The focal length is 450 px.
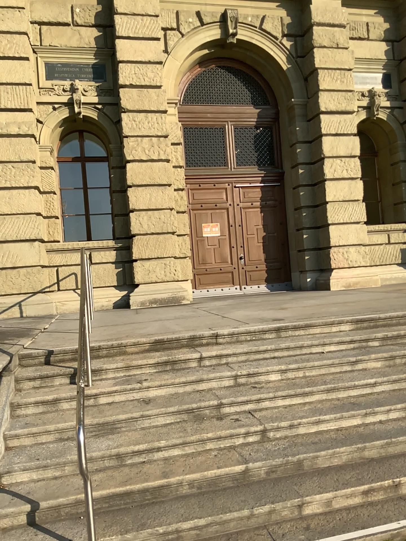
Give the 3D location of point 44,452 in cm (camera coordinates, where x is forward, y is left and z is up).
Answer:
(323, 114, -136)

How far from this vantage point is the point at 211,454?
3.22m

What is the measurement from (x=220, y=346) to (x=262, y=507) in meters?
1.82

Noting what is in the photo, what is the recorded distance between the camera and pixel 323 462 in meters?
3.21

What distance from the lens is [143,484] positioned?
2971 millimetres

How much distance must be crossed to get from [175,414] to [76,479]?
903 millimetres

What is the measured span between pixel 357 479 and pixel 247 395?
1.08m

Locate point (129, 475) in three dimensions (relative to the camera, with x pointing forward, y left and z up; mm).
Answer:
(3029, 495, -1429)

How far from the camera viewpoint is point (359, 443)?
11.2 ft

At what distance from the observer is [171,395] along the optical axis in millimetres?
3814

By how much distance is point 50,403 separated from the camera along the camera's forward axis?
12.1 feet

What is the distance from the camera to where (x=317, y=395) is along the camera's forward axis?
12.9 ft

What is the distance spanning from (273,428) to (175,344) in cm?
135

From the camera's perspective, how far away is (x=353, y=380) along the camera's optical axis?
4180 millimetres

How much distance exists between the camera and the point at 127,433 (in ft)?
11.1

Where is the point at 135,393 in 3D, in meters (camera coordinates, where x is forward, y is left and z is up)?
(3.80, 0.57, -1.09)
